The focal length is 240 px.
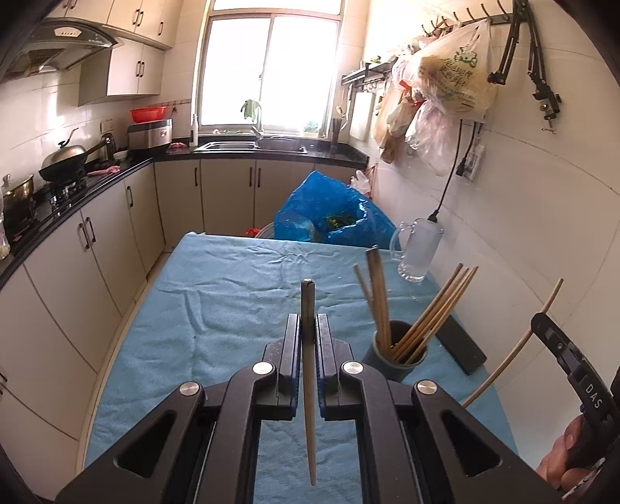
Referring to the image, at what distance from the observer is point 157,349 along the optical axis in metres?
0.32

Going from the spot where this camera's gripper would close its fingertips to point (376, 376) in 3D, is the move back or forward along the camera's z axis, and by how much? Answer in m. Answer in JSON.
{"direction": "back", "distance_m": 0.058}

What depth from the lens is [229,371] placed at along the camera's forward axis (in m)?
0.32

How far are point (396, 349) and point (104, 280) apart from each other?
4.226ft

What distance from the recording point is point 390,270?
61.2cm

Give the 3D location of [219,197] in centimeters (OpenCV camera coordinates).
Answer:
(-58.5, -41.6, 147.5)

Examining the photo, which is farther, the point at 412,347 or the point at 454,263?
the point at 454,263

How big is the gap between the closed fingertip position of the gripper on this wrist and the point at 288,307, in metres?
0.33

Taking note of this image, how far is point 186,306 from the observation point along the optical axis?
41.0 cm

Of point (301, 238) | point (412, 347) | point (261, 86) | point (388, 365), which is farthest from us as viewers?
point (261, 86)

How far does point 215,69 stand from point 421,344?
227.6 centimetres

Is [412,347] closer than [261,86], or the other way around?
[412,347]

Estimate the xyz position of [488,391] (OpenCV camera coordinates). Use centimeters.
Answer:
(35.5, 26.0, 31.2)

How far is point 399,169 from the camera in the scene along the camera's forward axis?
40.07 inches

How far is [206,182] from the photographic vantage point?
1404 millimetres

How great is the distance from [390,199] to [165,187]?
4.701 ft

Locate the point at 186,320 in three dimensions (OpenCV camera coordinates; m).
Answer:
(-0.222, 0.112, 0.384)

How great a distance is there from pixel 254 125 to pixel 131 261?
1.28 metres

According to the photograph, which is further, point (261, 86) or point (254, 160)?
point (261, 86)

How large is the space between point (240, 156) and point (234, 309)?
1.20m

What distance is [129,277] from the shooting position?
1.13 m

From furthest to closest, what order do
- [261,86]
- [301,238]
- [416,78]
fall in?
[261,86] > [301,238] > [416,78]

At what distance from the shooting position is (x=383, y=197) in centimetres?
120.9

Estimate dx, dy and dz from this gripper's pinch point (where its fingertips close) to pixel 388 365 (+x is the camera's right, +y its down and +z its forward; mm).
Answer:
(104, 100, 141)

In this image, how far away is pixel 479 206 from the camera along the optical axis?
0.54 meters

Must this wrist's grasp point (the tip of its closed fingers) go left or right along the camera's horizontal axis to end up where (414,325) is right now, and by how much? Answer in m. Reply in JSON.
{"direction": "right", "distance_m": 0.156}

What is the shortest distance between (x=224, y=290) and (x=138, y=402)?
0.28 m
